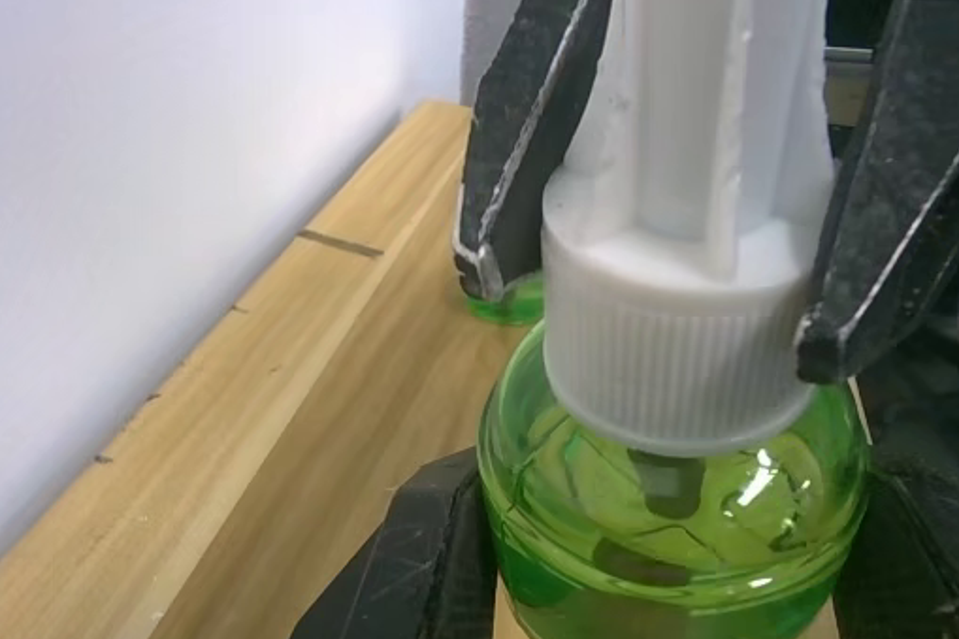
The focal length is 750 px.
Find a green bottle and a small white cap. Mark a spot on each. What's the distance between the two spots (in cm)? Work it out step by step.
Green bottle: at (673, 483), depth ≈ 6.7 cm
Small white cap: at (690, 195), depth ≈ 5.5 cm
Offset in the image plane ≈ 2.2 cm
Depth offset = 6.7 - 5.5 = 1.2 cm
Distance = √(offset in the image plane² + depth offset²) = √(2.2² + 1.2²) = 2.5 cm
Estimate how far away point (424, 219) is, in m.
0.43
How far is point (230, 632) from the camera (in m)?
0.22
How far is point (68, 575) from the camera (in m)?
0.23
